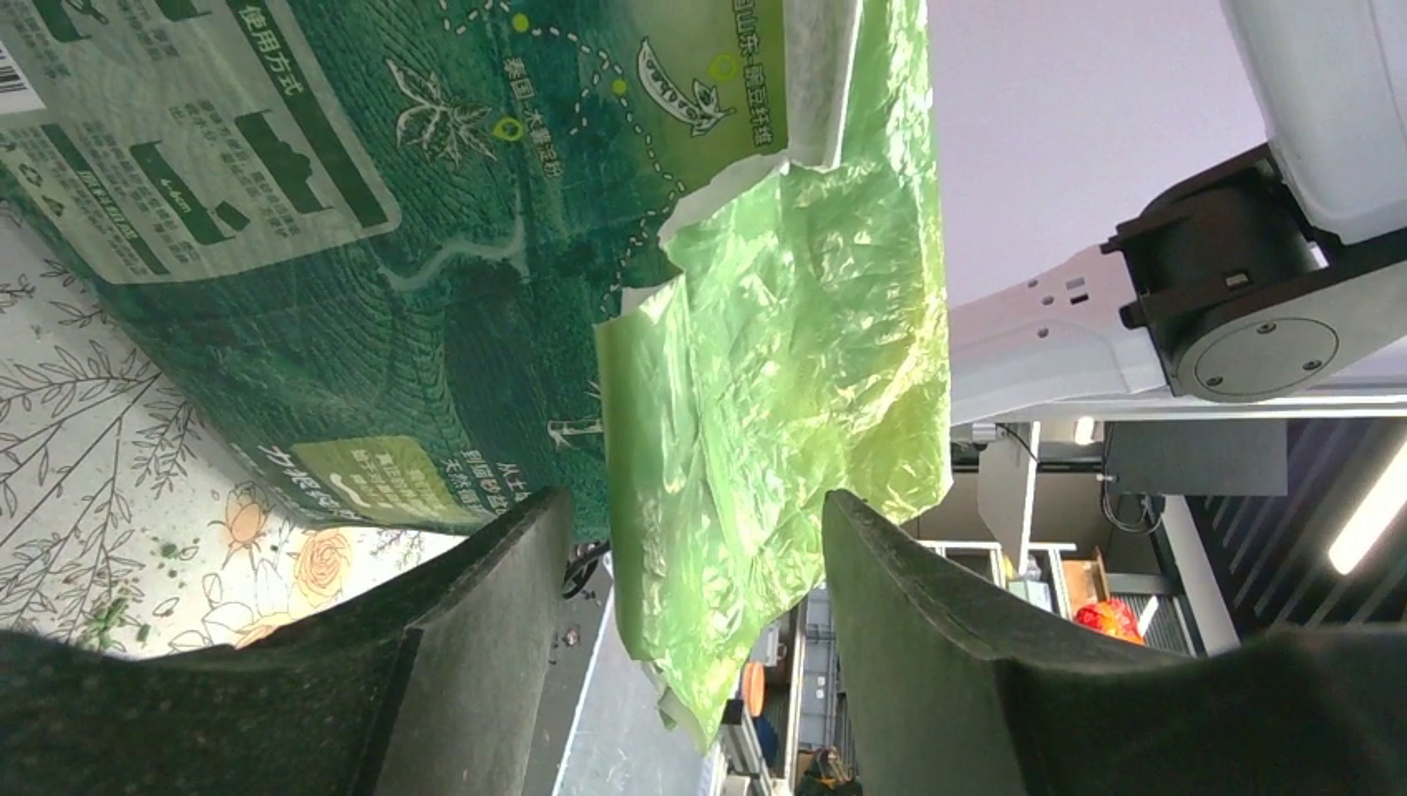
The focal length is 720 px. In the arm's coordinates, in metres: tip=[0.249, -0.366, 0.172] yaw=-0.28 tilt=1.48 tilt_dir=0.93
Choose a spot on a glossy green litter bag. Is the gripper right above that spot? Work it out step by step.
Glossy green litter bag: pixel (774, 365)
Where the gripper would land: (106, 522)
Offset right in the image ≈ -0.001 m
Offset up in the image ≈ 0.027 m
Image right, in the arm's axes = (cos(yaw), sin(yaw)) = (cos(-0.28), sin(-0.28)) = (0.961, -0.276)
Image up, in the arm's axes = (-sin(yaw), cos(yaw)) = (0.276, 0.961)
Move = offset right * image right + offset up * image up = -0.001 * (0.961, -0.276) + 0.027 * (0.276, 0.961) = (0.006, 0.026) m
Target = tip + move = (0.249, -0.366) + (0.006, 0.026) = (0.255, -0.340) m
Distance to move = sqrt(0.006^2 + 0.026^2) = 0.027 m
Lined up (within 0.02 m)? 0.027 >= 0.02, so no
